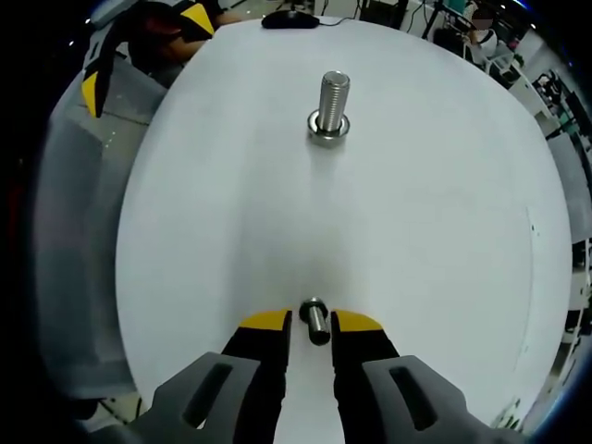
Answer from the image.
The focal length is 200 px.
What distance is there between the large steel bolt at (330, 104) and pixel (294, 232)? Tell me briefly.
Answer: It's about 9.8 centimetres.
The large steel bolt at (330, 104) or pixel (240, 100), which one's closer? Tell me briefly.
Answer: The large steel bolt at (330, 104), it seems.
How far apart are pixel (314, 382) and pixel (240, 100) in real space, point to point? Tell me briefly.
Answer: 28.1 centimetres
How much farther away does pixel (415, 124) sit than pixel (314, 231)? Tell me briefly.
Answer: The gap is 2.4 centimetres.
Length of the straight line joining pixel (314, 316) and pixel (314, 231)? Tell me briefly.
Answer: I'd say 6.2 centimetres.
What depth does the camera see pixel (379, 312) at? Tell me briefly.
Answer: Estimated at 13.4 centimetres.
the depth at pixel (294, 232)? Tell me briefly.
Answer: Roughly 14.7 centimetres.
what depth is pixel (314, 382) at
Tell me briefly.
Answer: The depth is 12.2 centimetres.
